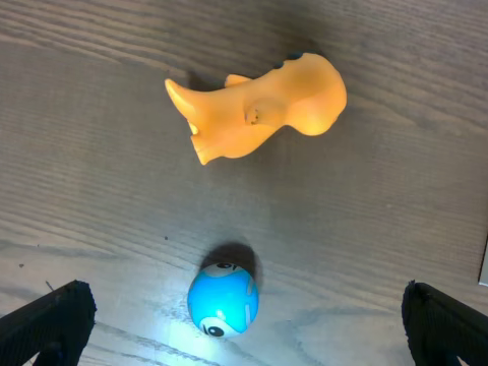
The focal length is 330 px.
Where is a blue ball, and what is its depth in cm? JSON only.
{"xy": [223, 295], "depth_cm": 25.2}
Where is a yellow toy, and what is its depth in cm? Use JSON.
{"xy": [295, 97], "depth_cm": 26.2}
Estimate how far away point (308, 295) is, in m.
0.31
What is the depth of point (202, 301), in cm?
25.3
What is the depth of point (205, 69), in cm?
32.2
